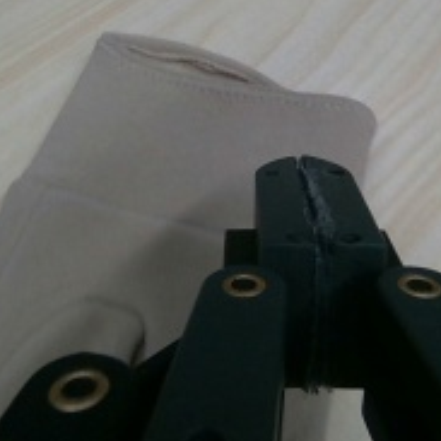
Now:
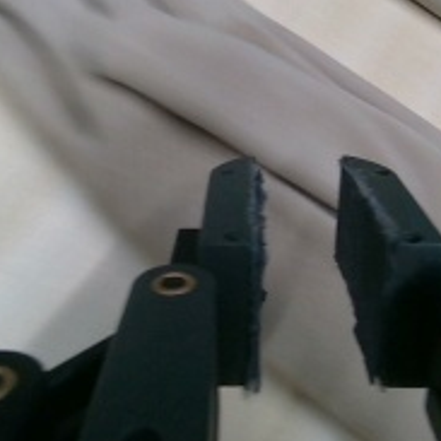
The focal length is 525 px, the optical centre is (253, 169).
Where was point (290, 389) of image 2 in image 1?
out of view
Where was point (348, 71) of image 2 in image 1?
out of view
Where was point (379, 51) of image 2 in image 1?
out of view
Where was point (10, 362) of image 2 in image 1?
on the gripper
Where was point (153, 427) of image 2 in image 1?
on the gripper
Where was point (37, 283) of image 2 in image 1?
out of view
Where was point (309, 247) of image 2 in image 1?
out of view
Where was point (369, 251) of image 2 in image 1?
on the gripper
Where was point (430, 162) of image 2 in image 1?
out of view
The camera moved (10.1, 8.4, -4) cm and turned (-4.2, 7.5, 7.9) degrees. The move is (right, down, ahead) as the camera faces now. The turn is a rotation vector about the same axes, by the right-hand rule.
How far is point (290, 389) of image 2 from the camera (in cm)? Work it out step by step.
Same point in image 1: out of view, so can't triangulate
Depth ~ 13.5 cm
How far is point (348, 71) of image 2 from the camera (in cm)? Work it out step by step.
Same point in image 1: out of view, so can't triangulate
Depth ~ 18.0 cm
